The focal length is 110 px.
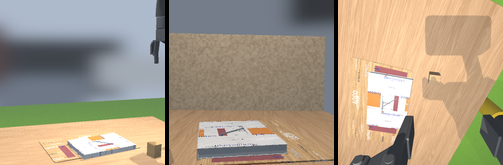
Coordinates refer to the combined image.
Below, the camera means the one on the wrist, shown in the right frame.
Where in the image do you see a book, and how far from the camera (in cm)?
(384, 95), 45.1 cm

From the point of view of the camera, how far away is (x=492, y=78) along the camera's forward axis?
17.01 inches

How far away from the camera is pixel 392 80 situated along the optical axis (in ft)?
1.41

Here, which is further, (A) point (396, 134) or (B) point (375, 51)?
(A) point (396, 134)

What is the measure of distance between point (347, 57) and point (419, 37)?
27.1cm

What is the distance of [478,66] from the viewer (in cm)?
41.9

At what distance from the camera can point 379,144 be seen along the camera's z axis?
0.56 metres

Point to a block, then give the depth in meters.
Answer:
(434,78), 0.390 meters

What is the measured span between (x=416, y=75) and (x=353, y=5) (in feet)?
0.99

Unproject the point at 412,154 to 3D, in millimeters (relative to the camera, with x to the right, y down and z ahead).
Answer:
(-39, 365, 574)

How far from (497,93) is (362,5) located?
5.051 ft

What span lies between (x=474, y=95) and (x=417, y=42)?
1.049 feet

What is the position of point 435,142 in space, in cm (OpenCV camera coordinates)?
(7.5, 29.7, 54.6)

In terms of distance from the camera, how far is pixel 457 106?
0.48 meters

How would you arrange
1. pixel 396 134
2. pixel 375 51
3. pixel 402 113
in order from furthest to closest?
pixel 396 134 → pixel 402 113 → pixel 375 51

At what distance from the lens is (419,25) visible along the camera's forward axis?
15.16 inches

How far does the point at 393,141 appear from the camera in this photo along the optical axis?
21.55 inches

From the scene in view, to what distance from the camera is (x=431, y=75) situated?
1.270 ft
